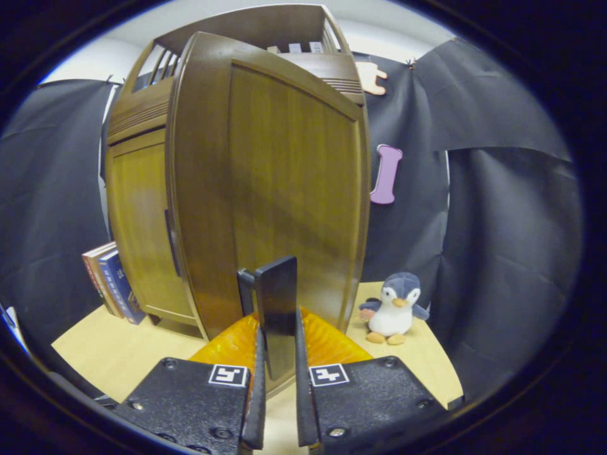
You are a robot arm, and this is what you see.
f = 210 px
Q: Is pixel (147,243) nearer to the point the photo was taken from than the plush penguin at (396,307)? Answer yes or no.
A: yes
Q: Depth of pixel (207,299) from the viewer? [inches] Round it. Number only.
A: 5
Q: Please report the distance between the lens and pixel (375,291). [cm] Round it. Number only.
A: 71
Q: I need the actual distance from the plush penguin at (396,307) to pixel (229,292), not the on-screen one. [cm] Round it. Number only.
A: 44
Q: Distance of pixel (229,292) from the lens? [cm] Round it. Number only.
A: 15
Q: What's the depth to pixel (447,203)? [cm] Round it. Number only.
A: 87
